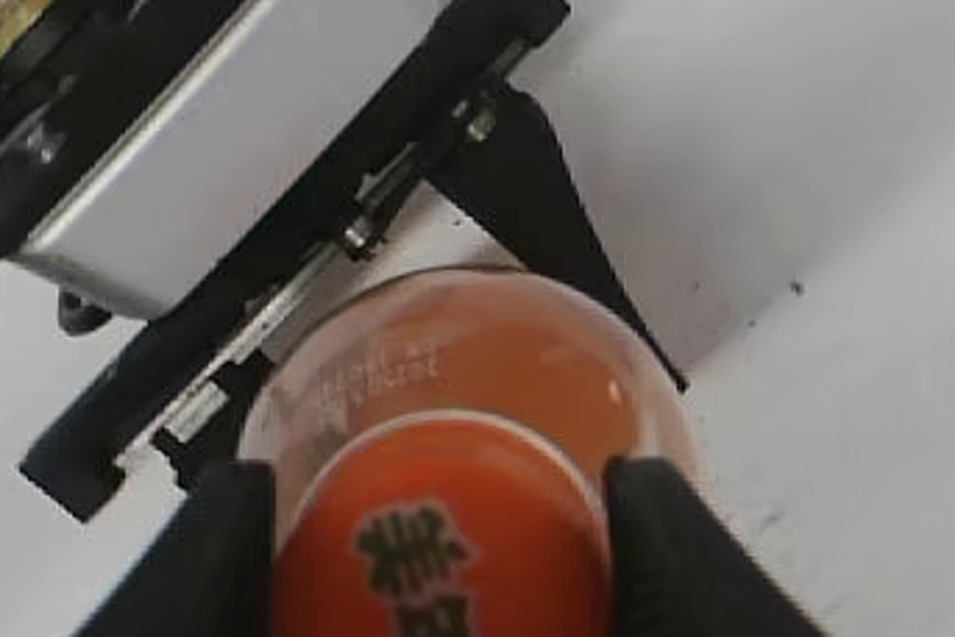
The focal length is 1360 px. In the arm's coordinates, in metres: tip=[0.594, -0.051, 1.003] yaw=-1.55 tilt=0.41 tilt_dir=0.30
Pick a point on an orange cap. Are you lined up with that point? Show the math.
Orange cap: pixel (441, 607)
Where the gripper would land: (444, 576)
Error right in the picture ≈ 0.000 m
Error up in the picture ≈ 0.000 m
Picture right, in the arm's axes = (cos(yaw), sin(yaw)) = (cos(-1.55), sin(-1.55)) = (0.021, -1.000)
Picture up, in the arm's axes = (-sin(yaw), cos(yaw)) = (1.000, 0.021)
Move = error right · picture right + error up · picture up = 0.000 · (0.021, -1.000) + 0.000 · (1.000, 0.021) = (0.000, 0.000) m
New position = tip + move = (0.594, -0.051) + (0.000, 0.000) = (0.594, -0.051) m
Length of the move = √(0.000² + 0.000²) = 0.000 m
Lined up (within 0.02 m)? 0.000 < 0.02, so yes
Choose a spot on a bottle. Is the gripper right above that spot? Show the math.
Bottle: pixel (441, 426)
Where the gripper would land: (444, 576)
Error right in the picture ≈ -0.001 m
Error up in the picture ≈ 0.014 m
Picture right, in the arm's axes = (cos(yaw), sin(yaw)) = (cos(-1.55), sin(-1.55)) = (0.021, -1.000)
Picture up, in the arm's axes = (-sin(yaw), cos(yaw)) = (1.000, 0.021)
Move = error right · picture right + error up · picture up = -0.001 · (0.021, -1.000) + 0.014 · (1.000, 0.021) = (0.014, 0.001) m
New position = tip + move = (0.594, -0.051) + (0.014, 0.001) = (0.608, -0.050) m
Length of the move = √(0.014² + 0.001²) = 0.014 m
Lined up (within 0.02 m)? 0.014 < 0.02, so yes
